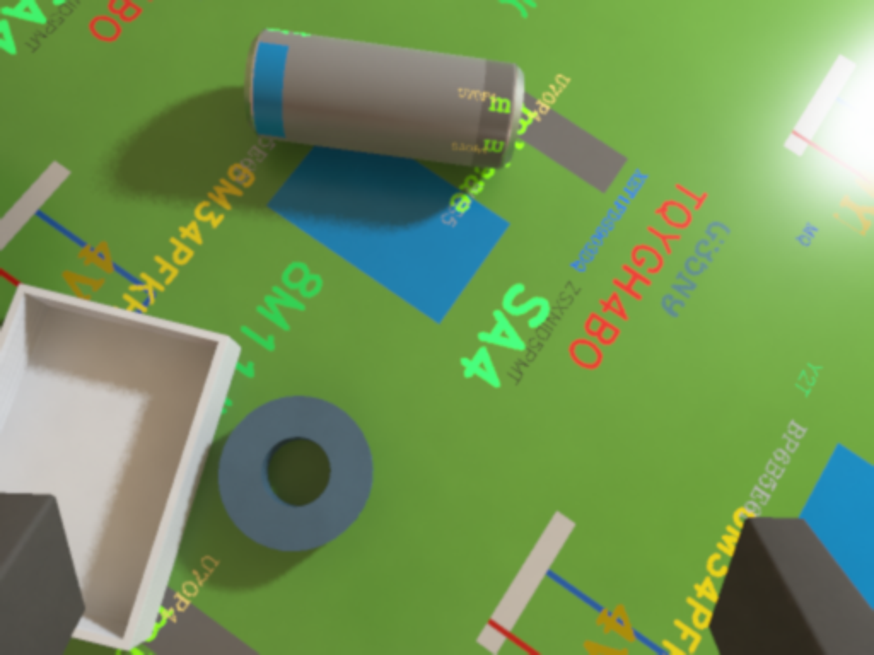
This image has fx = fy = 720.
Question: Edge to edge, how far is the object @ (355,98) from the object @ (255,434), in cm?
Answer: 12.8 centimetres

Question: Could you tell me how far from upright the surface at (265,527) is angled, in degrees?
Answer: 90°

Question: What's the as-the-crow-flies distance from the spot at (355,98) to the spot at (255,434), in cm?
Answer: 16.6 centimetres

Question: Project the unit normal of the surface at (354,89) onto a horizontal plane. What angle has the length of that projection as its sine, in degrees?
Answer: 23°

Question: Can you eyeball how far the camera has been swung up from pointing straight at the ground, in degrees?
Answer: 13°

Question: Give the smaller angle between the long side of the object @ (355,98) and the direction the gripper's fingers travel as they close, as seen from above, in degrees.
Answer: 5°

